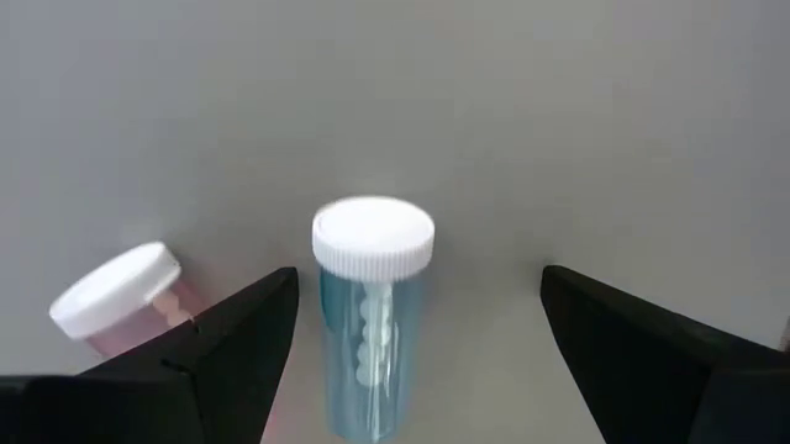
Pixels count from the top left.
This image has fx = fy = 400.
Operator: To put the white cap seen at (121, 285) dead centre, is aiming the camera a bit more to the left the correct fix?
Robot: yes
Operator: Would moving the gripper leftward in the image take it from the white cap seen at (121, 285) toward the blue bottle seen at (372, 230)?
Robot: no
